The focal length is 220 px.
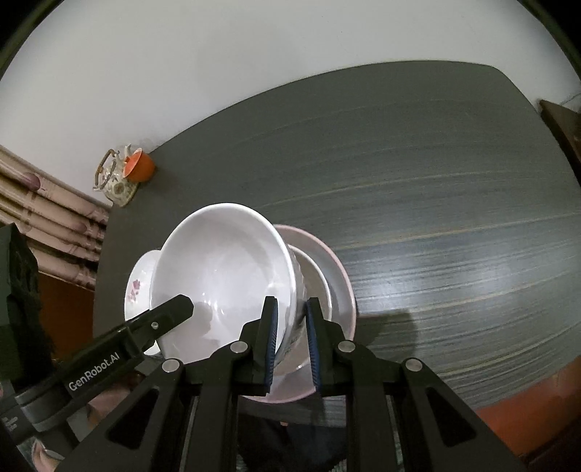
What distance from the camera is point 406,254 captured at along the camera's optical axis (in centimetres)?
21.8

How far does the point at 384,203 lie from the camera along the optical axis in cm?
24.3

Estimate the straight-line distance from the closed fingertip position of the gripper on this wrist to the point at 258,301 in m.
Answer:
0.047

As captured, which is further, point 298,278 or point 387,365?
point 298,278

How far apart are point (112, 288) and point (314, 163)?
546 mm

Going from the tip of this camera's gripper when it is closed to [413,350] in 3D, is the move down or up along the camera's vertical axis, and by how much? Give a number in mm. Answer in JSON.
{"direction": "down", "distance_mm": 69}

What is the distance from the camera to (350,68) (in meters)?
0.341

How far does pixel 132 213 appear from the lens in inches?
18.28

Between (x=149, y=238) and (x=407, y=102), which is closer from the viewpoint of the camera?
(x=407, y=102)

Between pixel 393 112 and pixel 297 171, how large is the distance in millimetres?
185

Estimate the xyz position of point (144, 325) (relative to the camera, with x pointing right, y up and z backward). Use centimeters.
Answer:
(-9.9, -5.3, -12.2)

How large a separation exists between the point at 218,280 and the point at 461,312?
0.789 feet

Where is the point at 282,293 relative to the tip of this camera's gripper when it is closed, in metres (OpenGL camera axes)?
(-0.007, 0.002, -0.035)

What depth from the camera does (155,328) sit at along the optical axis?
12.9 cm

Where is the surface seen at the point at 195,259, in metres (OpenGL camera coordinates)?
(-0.074, -0.010, -0.164)

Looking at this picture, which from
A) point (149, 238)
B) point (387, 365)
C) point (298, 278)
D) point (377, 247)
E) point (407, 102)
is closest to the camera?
point (387, 365)

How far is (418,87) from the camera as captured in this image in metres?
0.272

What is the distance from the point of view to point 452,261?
7.70 inches

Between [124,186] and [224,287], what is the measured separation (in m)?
0.507

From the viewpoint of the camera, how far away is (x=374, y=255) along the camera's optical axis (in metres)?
0.231

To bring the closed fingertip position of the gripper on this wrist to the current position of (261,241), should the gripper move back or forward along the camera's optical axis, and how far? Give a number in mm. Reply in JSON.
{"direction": "forward", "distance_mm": 24}

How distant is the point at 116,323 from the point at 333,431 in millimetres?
503

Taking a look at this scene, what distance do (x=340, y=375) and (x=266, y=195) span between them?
273 mm

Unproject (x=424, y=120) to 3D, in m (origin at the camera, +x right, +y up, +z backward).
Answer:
(0.202, 0.191, -0.253)

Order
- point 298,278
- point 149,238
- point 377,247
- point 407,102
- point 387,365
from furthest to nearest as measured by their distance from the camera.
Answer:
point 149,238 → point 407,102 → point 377,247 → point 298,278 → point 387,365

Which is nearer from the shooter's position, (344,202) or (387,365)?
(387,365)

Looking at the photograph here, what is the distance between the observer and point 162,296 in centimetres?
15.2
